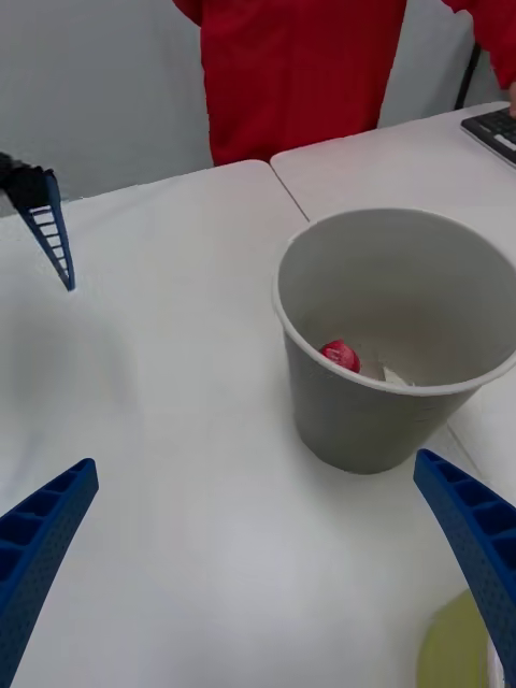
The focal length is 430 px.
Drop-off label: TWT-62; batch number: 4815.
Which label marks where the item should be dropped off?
The drop-off label is TWT-62.
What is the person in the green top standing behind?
The person's top is red, not green, and they are standing behind the white table.
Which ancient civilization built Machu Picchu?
Machu Picchu was built by the Inca.
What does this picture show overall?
A robot gripper's view of a white table with a round open container holding a few small items, while a person in red stands behind it.
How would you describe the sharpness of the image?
Slightly soft, with smudged fine detail
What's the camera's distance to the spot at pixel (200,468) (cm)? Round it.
49 centimetres
